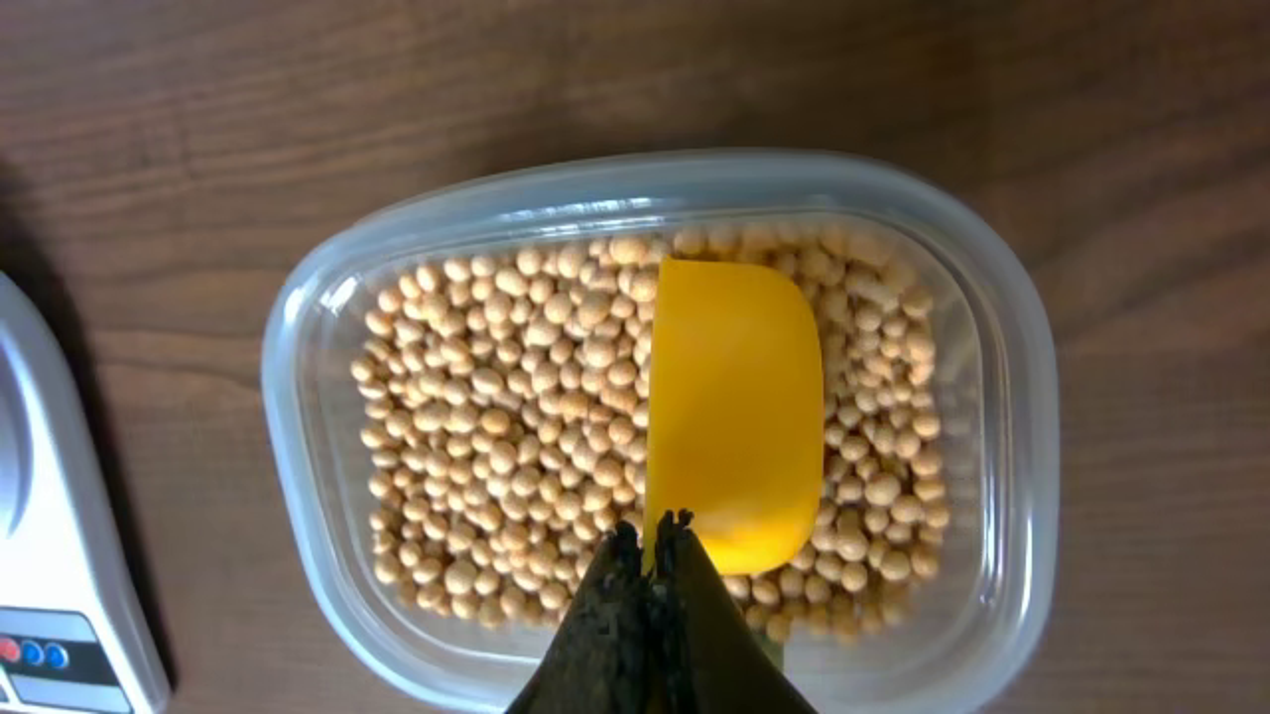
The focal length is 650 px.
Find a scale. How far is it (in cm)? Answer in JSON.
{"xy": [82, 665], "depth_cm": 26.7}
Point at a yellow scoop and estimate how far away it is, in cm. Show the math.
Location: (739, 389)
Endpoints: (651, 415), (821, 422)
Apparent size = sqrt((821 - 651)**2 + (422 - 415)**2) = 170 px
Physical size ~ 3.2 cm
Distance = focal length * physical size / apparent size = 650 * 3.2 / 170 = 12.2 cm
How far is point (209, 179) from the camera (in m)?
0.223
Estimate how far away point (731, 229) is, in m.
0.125
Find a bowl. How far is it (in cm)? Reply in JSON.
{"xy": [941, 661], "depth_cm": 12.7}
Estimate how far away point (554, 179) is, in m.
0.125
